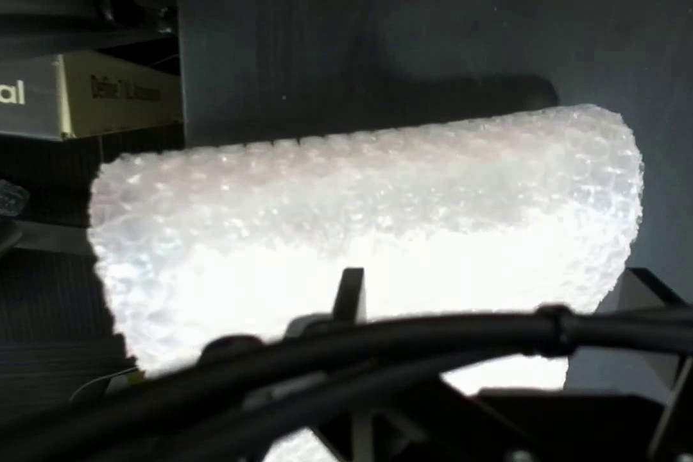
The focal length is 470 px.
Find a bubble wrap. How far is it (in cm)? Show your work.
Position in the image: (480, 209)
Endpoints: (96, 269), (639, 207)
Apparent size = √((639 - 96)² + (269 - 207)²) = 547 px
Physical size ≈ 21.2 cm
Depth = focal length · physical size / apparent size = 470 · 21.2 / 547 = 18.2 cm
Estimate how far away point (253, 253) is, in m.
0.169
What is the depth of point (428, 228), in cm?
18.3
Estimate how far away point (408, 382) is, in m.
0.086
